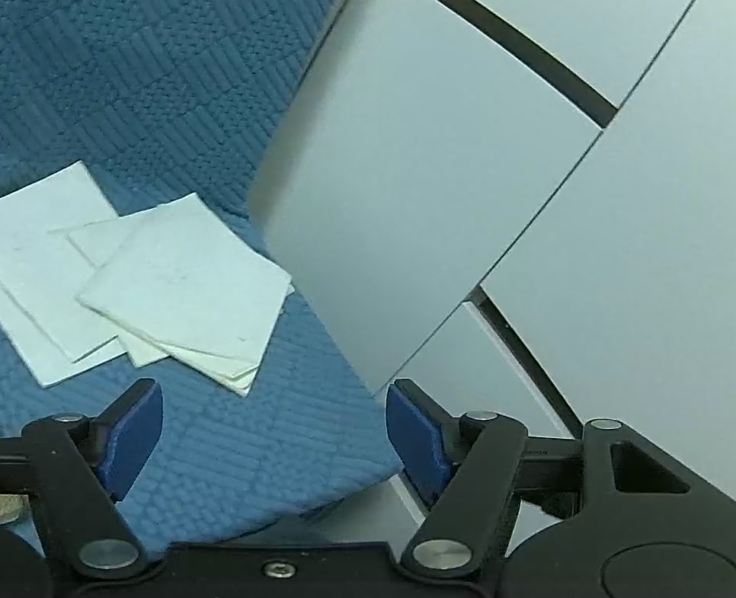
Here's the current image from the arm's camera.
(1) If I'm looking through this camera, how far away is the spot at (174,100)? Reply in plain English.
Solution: The distance between the camera and the spot at (174,100) comes out to 541 mm.
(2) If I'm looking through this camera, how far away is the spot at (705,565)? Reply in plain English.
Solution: The distance between the camera and the spot at (705,565) comes out to 58 mm.
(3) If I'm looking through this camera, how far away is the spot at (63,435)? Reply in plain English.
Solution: The distance between the camera and the spot at (63,435) comes out to 90 mm.
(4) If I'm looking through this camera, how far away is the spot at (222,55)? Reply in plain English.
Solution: The distance between the camera and the spot at (222,55) comes out to 535 mm.
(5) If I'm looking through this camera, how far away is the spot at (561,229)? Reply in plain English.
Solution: The distance between the camera and the spot at (561,229) comes out to 544 mm.
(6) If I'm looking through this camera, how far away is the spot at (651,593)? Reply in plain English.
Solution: The distance between the camera and the spot at (651,593) comes out to 55 mm.
